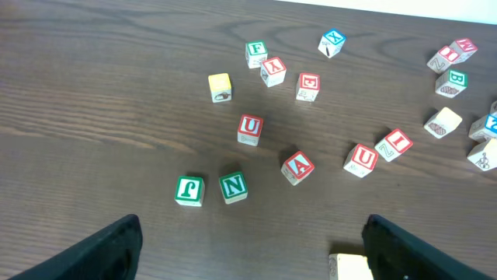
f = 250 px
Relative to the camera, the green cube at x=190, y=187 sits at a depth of 306 mm.
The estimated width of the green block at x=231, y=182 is 30 mm.
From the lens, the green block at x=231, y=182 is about 311 mm away.
